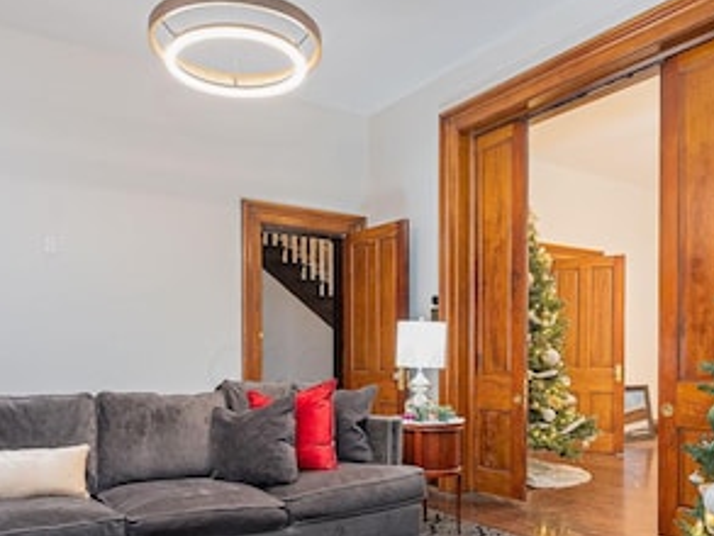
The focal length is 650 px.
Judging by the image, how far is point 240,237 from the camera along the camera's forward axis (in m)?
5.45

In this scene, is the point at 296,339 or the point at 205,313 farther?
the point at 296,339

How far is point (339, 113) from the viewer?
6.12 m

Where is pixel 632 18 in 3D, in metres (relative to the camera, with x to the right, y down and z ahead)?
(1.54, -1.36, 3.91)

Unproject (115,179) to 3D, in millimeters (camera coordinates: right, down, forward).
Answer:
(-1764, -608, 4957)

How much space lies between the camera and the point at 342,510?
2940 millimetres

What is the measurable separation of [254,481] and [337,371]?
12.2 ft

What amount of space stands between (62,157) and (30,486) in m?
2.77

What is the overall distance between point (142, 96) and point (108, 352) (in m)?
1.93

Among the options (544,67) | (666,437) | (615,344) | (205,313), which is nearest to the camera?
(666,437)

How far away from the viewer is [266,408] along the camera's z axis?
3235mm

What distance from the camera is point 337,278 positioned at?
704 centimetres

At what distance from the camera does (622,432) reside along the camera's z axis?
7.13 m

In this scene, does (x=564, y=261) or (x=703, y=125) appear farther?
(x=564, y=261)

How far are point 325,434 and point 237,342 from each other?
83.7 inches

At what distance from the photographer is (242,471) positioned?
307cm

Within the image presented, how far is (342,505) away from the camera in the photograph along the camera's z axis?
9.65 feet

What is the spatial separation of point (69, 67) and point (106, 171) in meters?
0.75

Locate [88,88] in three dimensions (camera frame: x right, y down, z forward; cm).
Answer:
(-192, -124, 497)

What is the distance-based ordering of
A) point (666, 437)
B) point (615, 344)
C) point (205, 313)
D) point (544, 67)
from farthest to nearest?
point (615, 344) > point (205, 313) > point (544, 67) > point (666, 437)

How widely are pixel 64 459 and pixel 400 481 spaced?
1.57 m

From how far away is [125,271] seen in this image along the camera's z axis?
4903mm
